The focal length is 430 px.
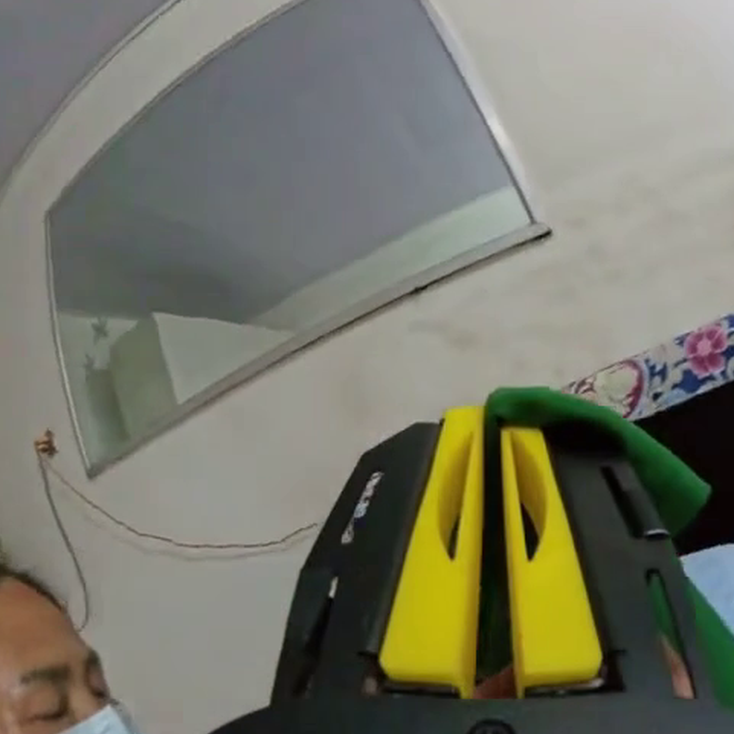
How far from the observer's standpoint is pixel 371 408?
1.547m

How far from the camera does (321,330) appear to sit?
1.663m

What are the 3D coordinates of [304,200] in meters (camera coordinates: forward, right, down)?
(1.666, -0.267, -0.641)

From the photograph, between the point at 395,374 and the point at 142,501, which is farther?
the point at 142,501

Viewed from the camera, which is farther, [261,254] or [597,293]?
[261,254]

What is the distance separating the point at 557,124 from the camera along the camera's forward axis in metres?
1.231

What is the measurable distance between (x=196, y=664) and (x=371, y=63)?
3.038 meters

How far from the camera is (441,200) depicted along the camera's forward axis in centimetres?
140.9

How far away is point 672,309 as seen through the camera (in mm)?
1057

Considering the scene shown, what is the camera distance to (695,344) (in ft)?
3.024

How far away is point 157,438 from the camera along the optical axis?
2177 mm

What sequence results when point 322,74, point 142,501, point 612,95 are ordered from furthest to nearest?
point 142,501
point 322,74
point 612,95

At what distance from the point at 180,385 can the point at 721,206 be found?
234.2cm

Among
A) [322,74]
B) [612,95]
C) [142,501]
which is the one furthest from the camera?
[142,501]

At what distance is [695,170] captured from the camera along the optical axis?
40.41 inches

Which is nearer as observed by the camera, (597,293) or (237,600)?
(597,293)

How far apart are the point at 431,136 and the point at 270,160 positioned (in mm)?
686

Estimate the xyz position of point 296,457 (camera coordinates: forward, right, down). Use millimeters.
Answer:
(1724, -288, 348)

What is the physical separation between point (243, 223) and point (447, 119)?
922mm

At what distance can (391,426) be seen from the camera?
4.919ft

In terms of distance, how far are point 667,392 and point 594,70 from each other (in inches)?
45.01

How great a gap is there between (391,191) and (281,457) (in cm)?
109.5

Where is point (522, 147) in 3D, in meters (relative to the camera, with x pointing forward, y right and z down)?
(1.286, 0.469, -0.749)
